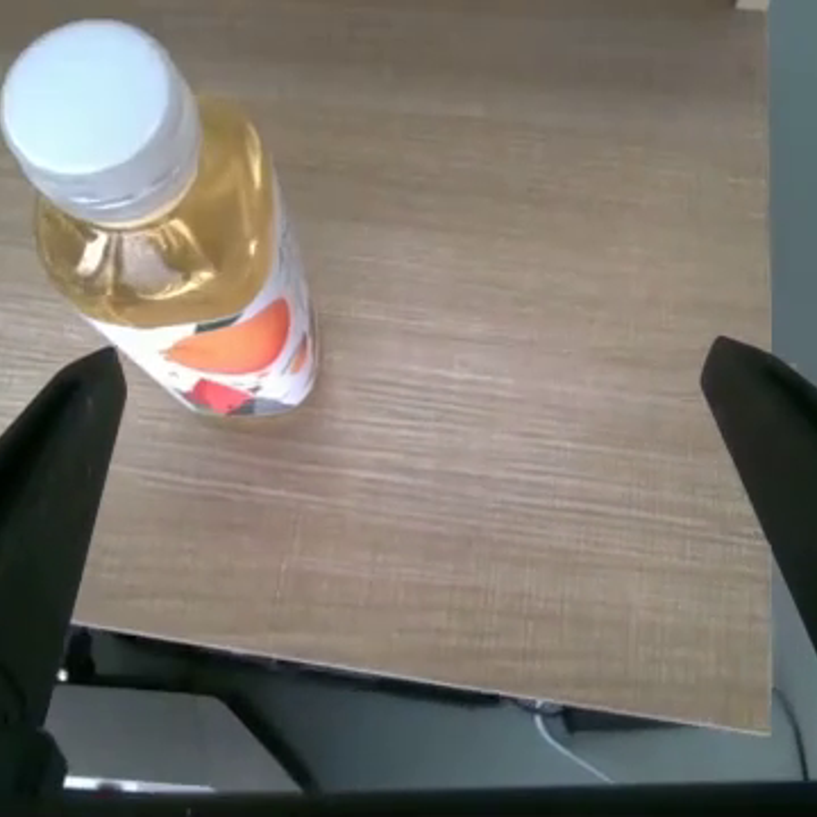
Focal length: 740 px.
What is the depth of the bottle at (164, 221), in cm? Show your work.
Physical span ≈ 6.4 cm
Edges: (41, 259), (275, 188)
Span in pixels = √((275 - 41)² + (259 - 188)²) = 245 px
Depth = focal length · physical span / span in pixels = 740 · 6.4 / 245 = 19.3 cm
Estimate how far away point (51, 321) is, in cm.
34.7
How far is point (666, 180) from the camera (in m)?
0.349
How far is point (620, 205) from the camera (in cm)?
34.7
